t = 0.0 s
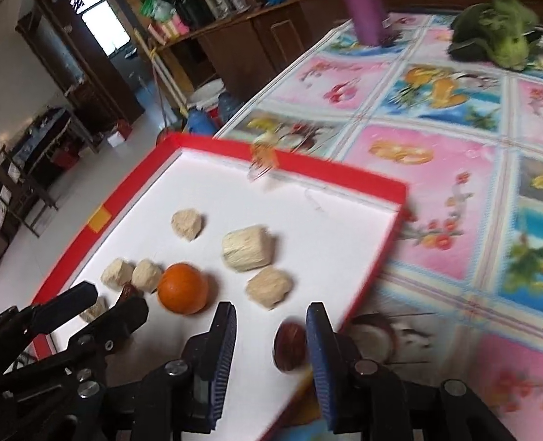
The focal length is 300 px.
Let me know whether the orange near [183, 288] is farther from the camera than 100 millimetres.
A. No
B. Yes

B

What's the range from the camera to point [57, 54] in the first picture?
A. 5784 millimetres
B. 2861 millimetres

B

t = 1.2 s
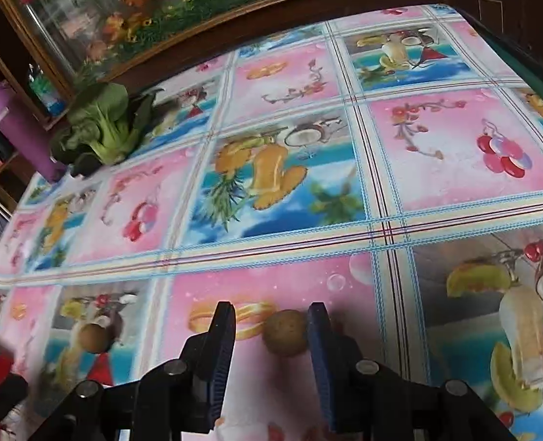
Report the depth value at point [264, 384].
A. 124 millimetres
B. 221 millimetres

A

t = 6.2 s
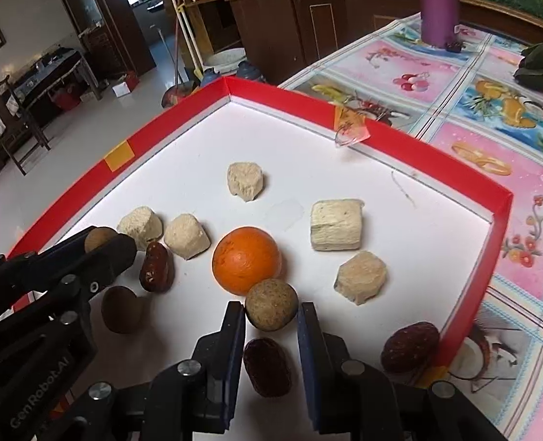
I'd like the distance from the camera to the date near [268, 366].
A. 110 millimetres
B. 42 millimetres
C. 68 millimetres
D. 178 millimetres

A

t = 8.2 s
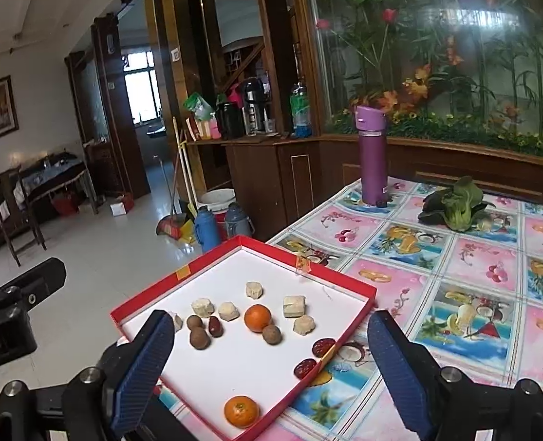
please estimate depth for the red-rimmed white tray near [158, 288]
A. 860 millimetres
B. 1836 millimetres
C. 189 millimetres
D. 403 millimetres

D

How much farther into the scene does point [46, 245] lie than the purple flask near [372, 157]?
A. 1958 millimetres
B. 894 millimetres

A

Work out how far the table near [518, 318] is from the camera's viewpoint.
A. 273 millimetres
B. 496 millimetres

A

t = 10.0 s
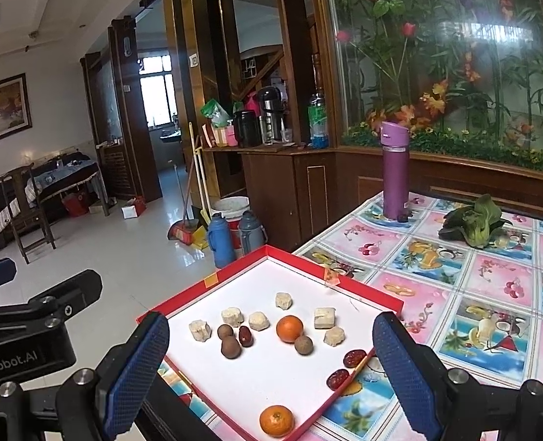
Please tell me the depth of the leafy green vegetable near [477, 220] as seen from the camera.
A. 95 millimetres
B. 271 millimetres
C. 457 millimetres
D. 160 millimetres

C

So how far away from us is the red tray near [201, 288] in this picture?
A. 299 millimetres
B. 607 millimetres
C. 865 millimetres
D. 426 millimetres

D

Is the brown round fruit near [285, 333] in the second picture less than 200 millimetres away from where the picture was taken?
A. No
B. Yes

B

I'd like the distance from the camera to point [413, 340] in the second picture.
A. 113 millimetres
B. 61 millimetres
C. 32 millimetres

A

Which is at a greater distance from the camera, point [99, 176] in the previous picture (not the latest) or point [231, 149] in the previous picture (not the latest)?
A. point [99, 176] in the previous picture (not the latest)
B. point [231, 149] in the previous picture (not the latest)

A

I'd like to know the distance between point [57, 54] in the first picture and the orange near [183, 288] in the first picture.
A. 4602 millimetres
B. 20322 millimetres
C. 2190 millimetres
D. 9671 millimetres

A

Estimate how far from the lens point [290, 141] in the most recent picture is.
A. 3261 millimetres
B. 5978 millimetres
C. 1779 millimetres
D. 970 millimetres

C

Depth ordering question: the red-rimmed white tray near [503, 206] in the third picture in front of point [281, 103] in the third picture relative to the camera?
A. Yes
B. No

A

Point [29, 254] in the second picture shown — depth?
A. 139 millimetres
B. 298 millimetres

B

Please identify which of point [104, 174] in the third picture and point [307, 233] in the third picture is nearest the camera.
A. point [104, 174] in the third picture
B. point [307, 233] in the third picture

B

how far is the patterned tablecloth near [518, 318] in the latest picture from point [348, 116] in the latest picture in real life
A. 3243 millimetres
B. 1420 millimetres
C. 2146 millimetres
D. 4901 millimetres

B

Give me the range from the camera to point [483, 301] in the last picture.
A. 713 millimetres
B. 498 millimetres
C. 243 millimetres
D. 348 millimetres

D

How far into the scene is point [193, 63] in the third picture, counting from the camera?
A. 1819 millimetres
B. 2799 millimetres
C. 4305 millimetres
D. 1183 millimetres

A

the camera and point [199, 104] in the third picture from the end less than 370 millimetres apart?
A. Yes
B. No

A

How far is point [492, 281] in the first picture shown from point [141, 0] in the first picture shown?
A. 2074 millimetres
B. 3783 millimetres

A

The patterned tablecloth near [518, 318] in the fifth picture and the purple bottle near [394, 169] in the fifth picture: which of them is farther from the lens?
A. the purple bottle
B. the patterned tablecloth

A

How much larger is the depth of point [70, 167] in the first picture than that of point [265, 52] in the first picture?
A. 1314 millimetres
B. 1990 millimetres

B

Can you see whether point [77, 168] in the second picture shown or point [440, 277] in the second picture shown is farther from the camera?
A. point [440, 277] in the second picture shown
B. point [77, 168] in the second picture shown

B

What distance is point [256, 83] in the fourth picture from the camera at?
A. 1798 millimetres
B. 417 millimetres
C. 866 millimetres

A

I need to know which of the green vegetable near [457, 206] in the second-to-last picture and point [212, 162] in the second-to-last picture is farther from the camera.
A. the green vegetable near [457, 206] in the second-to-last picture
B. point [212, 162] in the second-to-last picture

B

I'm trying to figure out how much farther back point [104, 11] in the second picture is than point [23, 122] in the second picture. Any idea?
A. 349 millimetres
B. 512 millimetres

B

